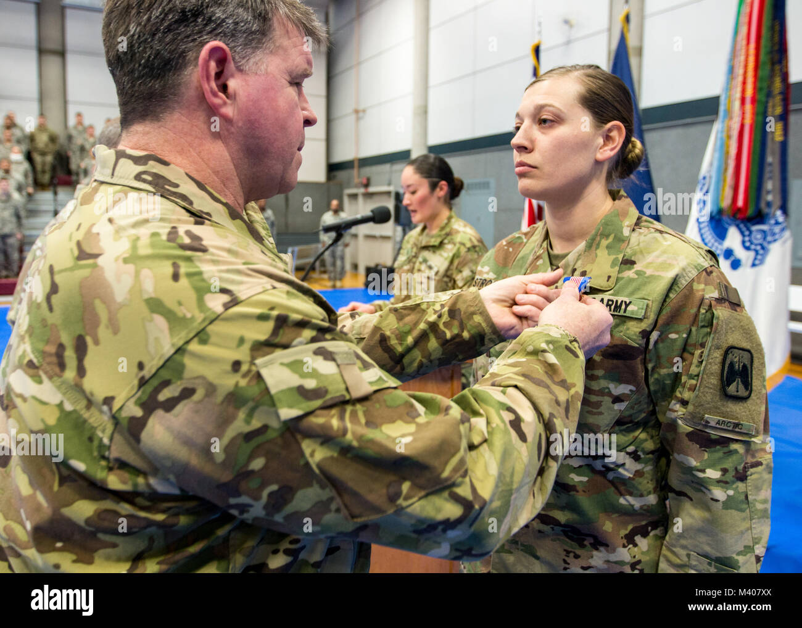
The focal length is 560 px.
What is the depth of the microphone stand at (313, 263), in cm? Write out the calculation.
Edge pixels: (342, 230), (301, 281)
Physical size across the view ≈ 27.4 cm
Apparent size = √((342 − 301)² + (281 − 230)²) = 65 px
Depth = focal length × physical size / apparent size = 560 × 27.4 / 65 = 236.1 cm
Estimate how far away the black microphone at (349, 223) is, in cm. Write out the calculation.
Edge pixels: (321, 229), (391, 212)
Physical size across the view ≈ 31.6 cm
Apparent size = √((391 − 321)² + (229 − 212)²) = 72 px
Depth = focal length × physical size / apparent size = 560 × 31.6 / 72 = 245.8 cm
